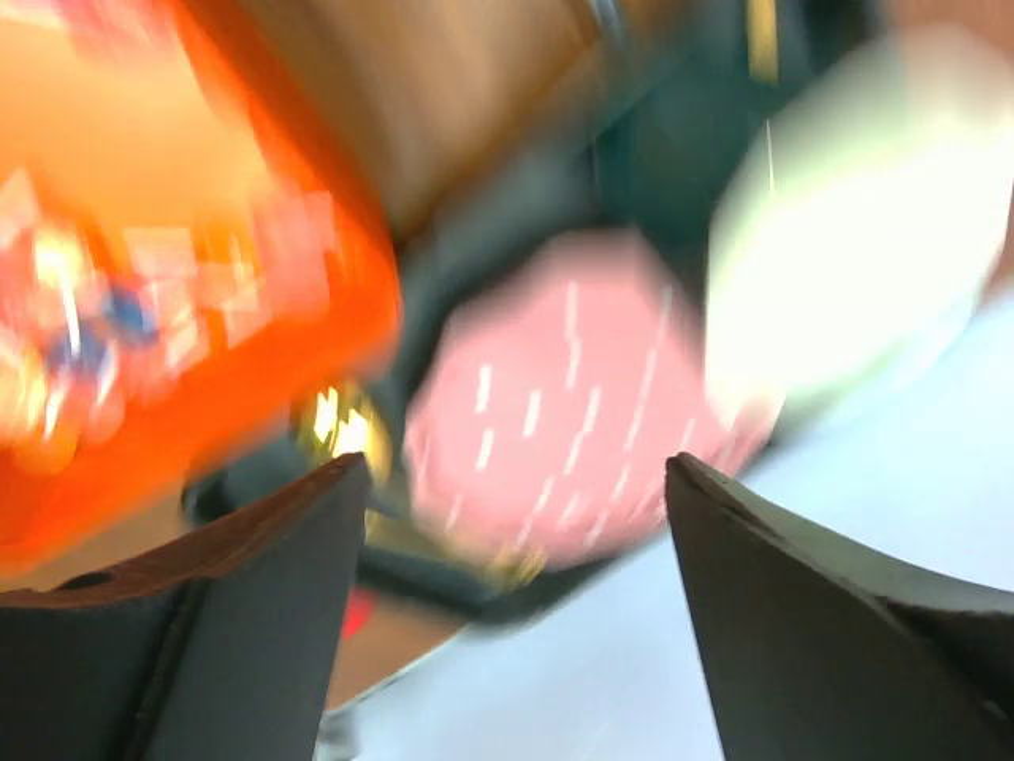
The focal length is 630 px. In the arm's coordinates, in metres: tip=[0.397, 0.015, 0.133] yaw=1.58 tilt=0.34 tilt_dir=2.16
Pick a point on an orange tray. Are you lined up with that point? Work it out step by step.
Orange tray: pixel (114, 110)
Spot straight below the gripper: (431, 257)
Error right in the image ~ -0.089 m
Error up in the image ~ 0.056 m
Image right, in the arm's axes = (cos(yaw), sin(yaw)) = (cos(1.58), sin(1.58)) = (-0.009, 1.000)
Image up, in the arm's axes = (-sin(yaw), cos(yaw)) = (-1.000, -0.009)
Move = error right * image right + error up * image up = -0.089 * (-0.009, 1.000) + 0.056 * (-1.000, -0.009) = (-0.055, -0.090) m
New position = tip + move = (0.397, 0.015) + (-0.055, -0.090) = (0.342, -0.075) m
Length of the move = sqrt((-0.055)**2 + (-0.090)**2) = 0.105 m
Lined up (within 0.02 m)? 0.105 >= 0.02, so no
